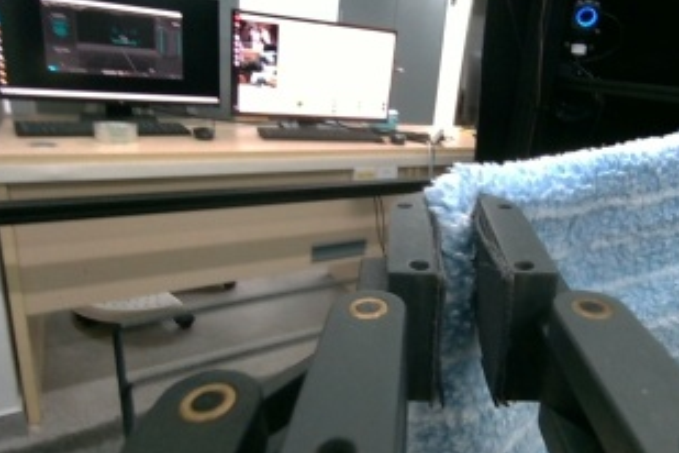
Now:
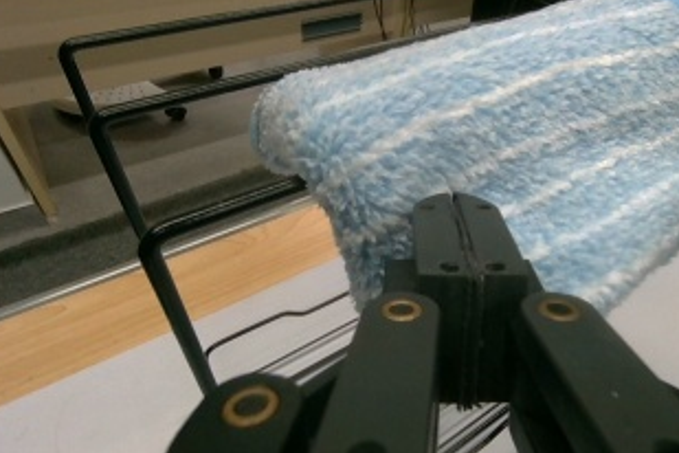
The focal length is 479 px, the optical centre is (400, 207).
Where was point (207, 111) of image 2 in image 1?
[214, 320]
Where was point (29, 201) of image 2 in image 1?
[18, 407]
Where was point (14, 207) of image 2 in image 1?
[1, 414]
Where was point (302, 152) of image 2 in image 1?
moved
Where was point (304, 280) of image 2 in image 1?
out of view
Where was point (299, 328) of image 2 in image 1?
out of view
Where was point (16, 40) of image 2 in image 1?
[61, 255]
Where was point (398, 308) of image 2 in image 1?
on the gripper
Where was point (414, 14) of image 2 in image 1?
hidden
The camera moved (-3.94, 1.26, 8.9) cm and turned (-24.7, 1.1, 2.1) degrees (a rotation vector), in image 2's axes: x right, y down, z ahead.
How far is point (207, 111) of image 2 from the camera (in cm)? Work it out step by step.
Same point in image 1: (214, 320)
Lens distortion: small
Corrected for the turn = (214, 320) rotated by (24.7, -1.1, -2.1) degrees = (206, 117)
Parallax in y = 117 - 111 = 6 px, too small to triangulate
Estimated depth: about 174.8 cm
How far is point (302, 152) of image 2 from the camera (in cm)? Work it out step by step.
Same point in image 1: it moved, so can't triangulate
Estimated depth: about 10.3 cm
